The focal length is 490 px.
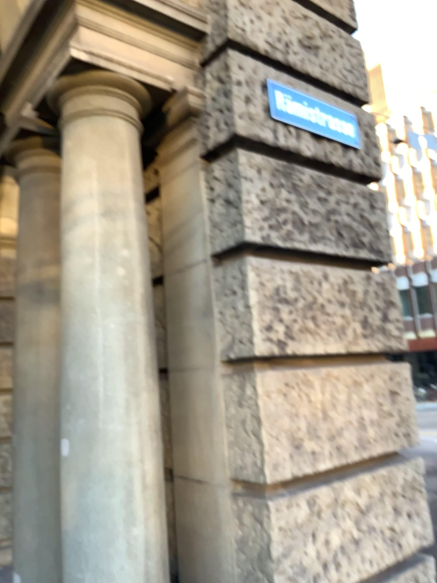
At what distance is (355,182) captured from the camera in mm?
2805

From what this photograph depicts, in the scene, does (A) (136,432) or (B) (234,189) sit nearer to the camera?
(A) (136,432)

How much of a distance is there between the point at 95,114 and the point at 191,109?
53 centimetres

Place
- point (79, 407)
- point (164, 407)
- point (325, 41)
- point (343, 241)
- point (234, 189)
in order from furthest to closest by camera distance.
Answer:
point (325, 41) → point (343, 241) → point (164, 407) → point (234, 189) → point (79, 407)

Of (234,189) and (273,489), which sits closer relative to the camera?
(273,489)

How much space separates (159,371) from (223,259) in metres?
0.76

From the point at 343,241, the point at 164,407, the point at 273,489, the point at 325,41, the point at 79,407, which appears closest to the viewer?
the point at 79,407

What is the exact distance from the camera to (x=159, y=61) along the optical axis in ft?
7.73

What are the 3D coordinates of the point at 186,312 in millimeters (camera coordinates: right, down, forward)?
(-154, 133, 2453)

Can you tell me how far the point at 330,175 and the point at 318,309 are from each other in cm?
78

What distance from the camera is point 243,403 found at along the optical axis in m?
2.11

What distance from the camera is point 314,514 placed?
2.11m

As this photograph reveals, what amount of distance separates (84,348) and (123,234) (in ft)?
1.65

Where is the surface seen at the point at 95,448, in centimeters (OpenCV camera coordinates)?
(-47, 62, 188)

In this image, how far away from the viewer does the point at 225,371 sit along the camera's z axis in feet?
7.29

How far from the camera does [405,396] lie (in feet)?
8.85

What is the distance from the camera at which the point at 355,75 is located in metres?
2.97

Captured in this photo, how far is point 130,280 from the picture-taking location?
2.04 m

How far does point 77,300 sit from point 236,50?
1.49 meters

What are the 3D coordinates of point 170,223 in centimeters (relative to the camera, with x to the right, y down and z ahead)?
(-25, -33, 263)

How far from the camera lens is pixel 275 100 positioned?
2.48 metres

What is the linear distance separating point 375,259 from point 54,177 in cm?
183

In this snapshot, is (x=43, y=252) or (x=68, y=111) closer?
(x=68, y=111)
